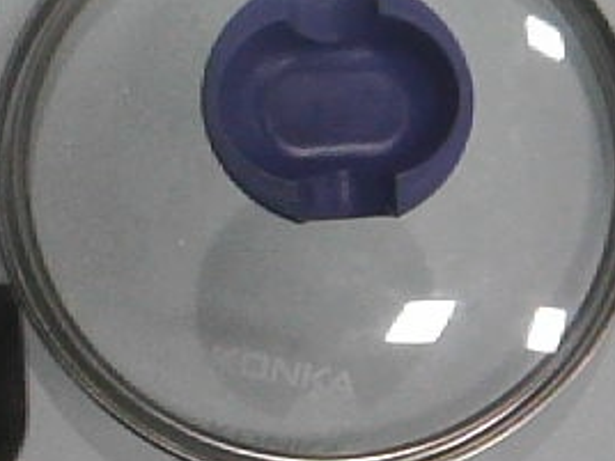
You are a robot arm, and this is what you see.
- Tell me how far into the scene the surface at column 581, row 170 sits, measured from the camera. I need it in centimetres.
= 30.9
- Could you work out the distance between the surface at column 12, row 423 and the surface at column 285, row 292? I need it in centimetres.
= 19.7
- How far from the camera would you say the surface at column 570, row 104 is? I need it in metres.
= 0.311
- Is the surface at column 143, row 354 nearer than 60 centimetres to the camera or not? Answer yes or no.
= yes
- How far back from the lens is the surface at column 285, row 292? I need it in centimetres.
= 30.2
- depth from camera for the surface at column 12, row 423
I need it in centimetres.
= 10.6
